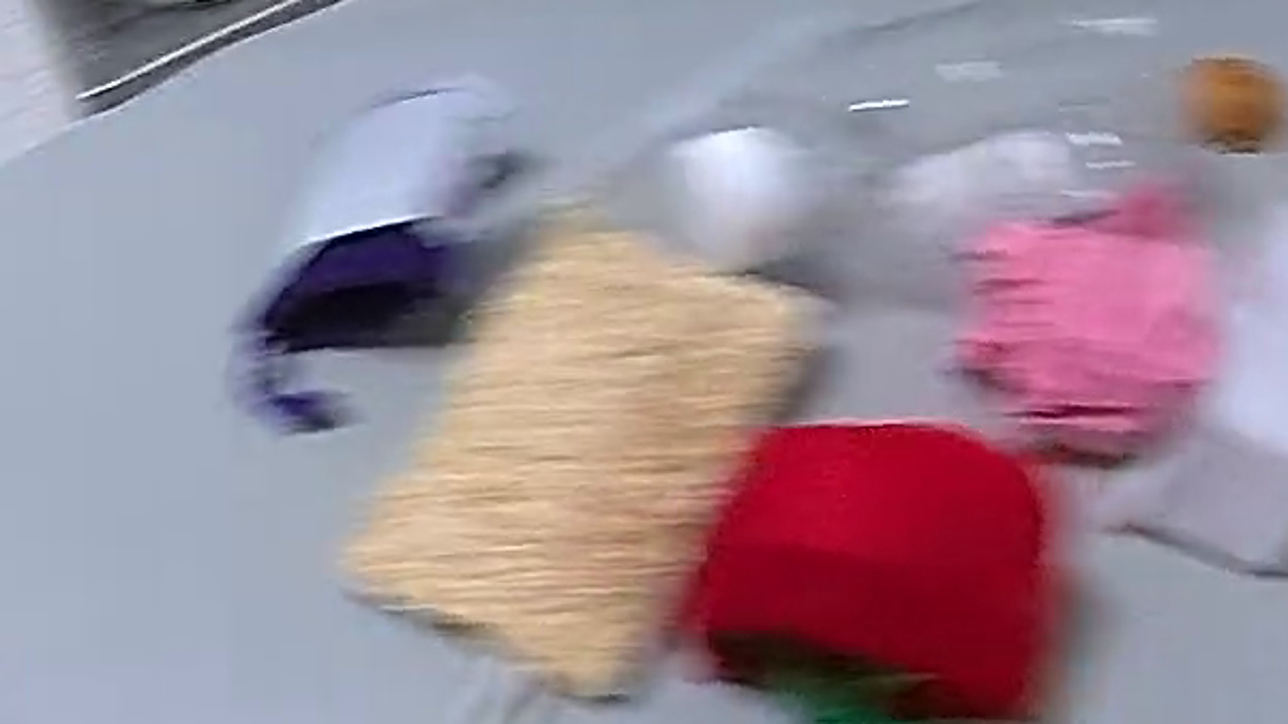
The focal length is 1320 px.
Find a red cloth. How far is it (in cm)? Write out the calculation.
Position in the image: (866, 543)
Edge pixels: (718, 519), (1053, 602)
Size in the image = √((1053 − 718)² + (602 − 519)²) = 345 px
Actual size ≈ 6.4 cm
Distance = focal length × actual size ÷ size in the image = 1320 × 6.4 ÷ 345 = 24.5 cm
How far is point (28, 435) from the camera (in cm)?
32.1
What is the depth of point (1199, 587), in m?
0.260
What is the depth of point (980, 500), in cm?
22.9
